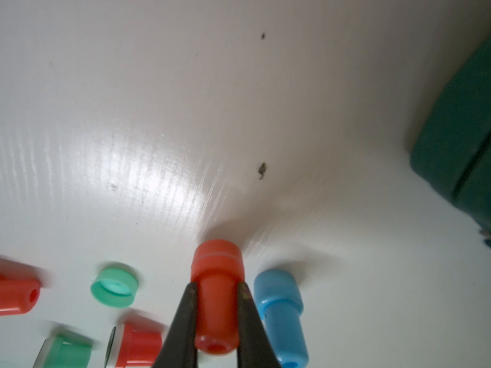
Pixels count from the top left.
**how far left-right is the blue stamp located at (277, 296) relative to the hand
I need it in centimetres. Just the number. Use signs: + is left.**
-3.2

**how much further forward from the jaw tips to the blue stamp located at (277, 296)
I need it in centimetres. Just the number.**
1.1

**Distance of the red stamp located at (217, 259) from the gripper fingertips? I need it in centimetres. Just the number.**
1.7

